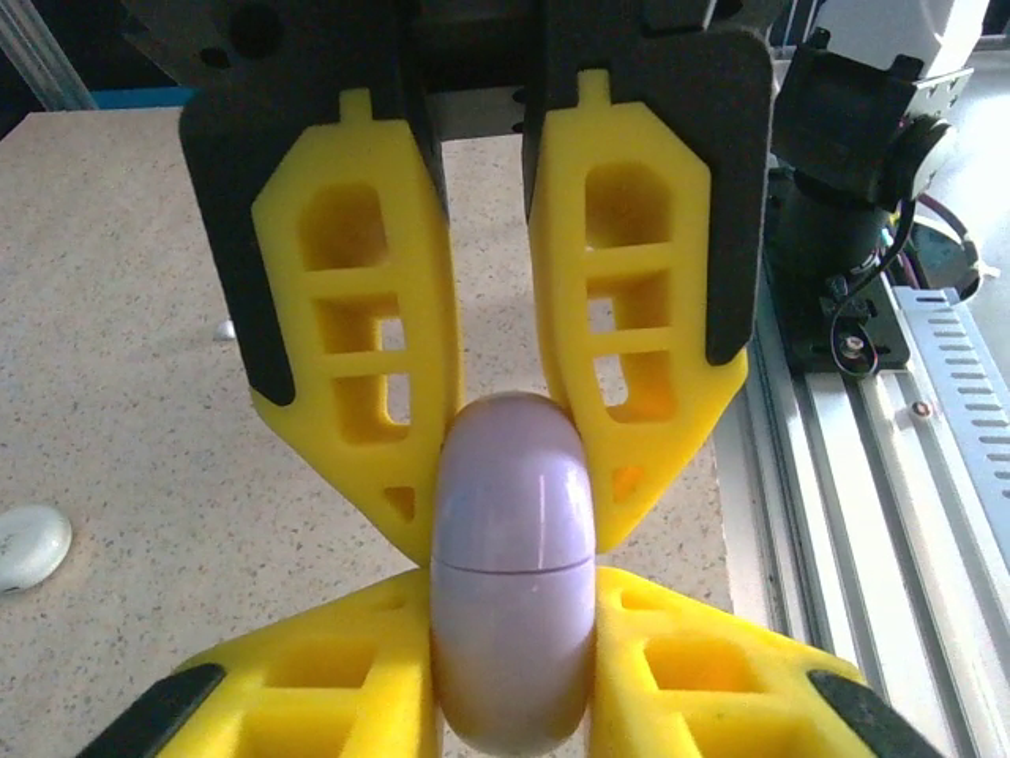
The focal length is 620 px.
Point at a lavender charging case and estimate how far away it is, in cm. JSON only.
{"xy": [513, 634], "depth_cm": 6.4}
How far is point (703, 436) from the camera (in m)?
0.083
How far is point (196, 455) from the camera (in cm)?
38.0
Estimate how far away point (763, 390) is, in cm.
38.2
